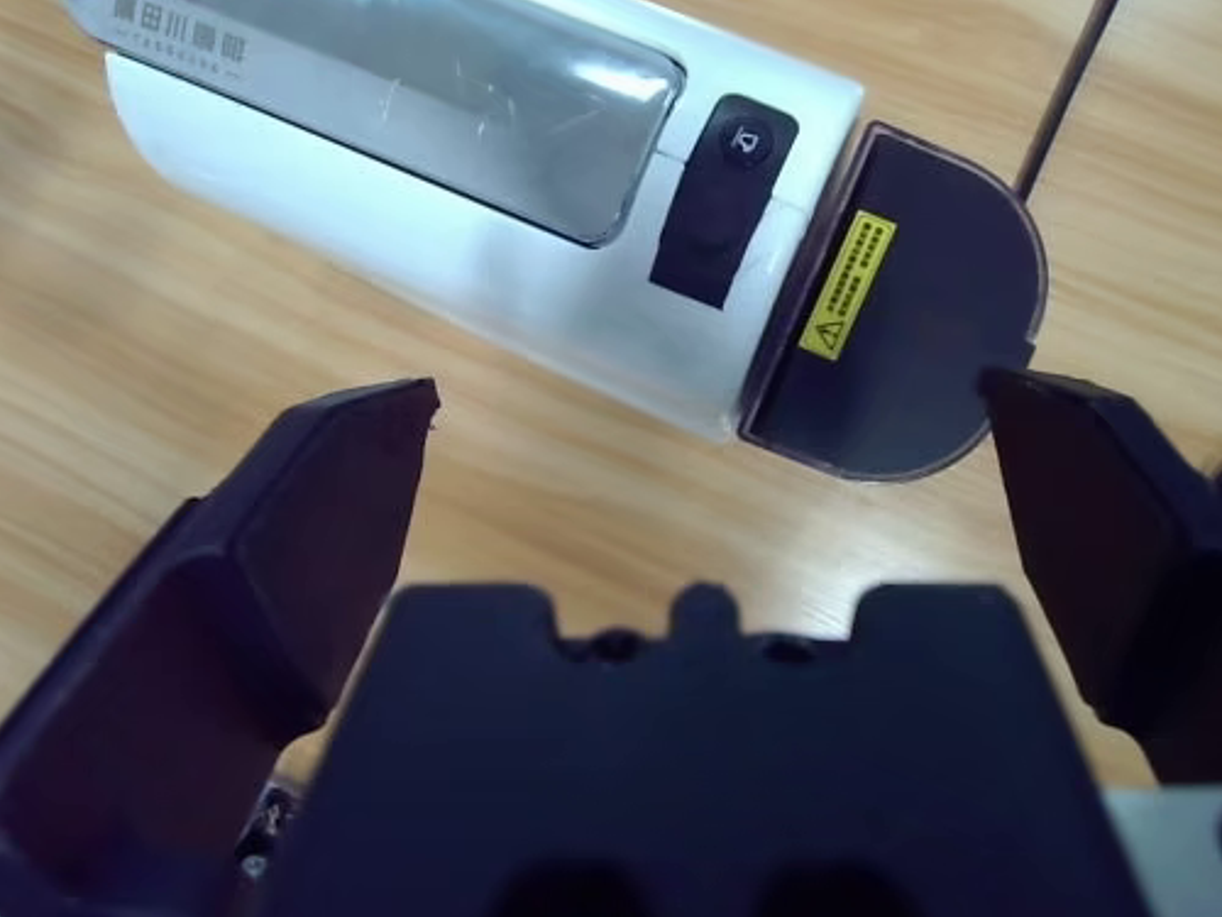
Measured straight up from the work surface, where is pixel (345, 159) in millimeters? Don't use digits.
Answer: two hundred fourteen millimetres
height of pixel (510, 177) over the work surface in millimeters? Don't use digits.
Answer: two hundred eighteen millimetres
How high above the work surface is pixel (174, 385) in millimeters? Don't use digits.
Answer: zero millimetres
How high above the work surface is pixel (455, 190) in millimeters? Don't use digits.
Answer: two hundred fourteen millimetres
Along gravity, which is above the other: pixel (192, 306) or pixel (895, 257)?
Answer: pixel (895, 257)
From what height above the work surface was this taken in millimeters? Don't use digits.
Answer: three hundred eighty-seven millimetres
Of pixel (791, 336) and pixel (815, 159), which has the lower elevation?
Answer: pixel (791, 336)
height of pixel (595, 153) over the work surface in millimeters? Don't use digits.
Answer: two hundred twenty millimetres
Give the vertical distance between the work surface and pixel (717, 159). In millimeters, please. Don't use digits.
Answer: two hundred twenty-one millimetres
